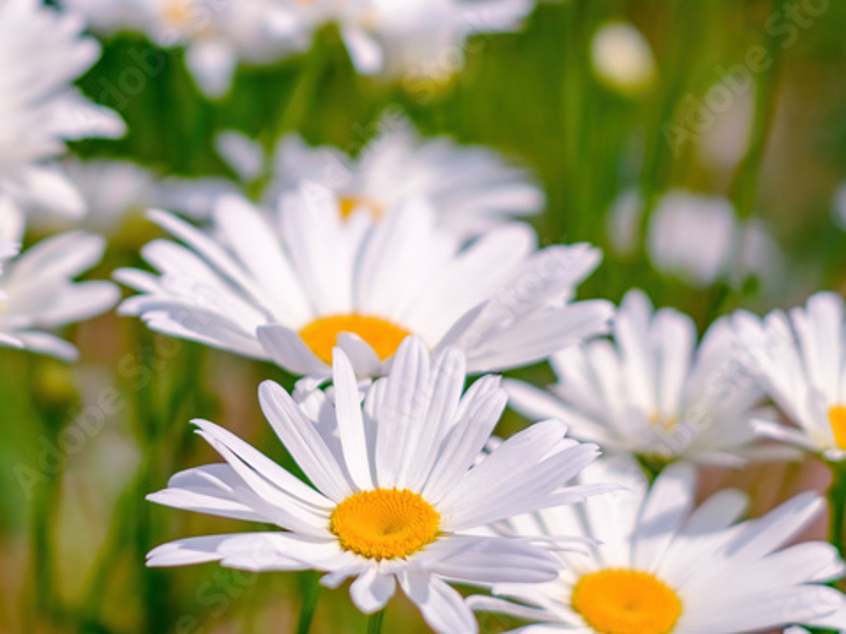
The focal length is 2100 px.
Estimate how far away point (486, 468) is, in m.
0.244
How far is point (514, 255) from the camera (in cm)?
28.7
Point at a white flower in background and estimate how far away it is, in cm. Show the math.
Position in the image: (362, 285)
Edge pixels: (119, 274), (610, 306)
Apparent size = √((610 - 119)² + (306 - 274)²) = 492 px
Physical size ≈ 6.8 cm
Distance = focal length · physical size / apparent size = 2100 · 6.8 / 492 = 29.0 cm
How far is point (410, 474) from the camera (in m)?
0.248
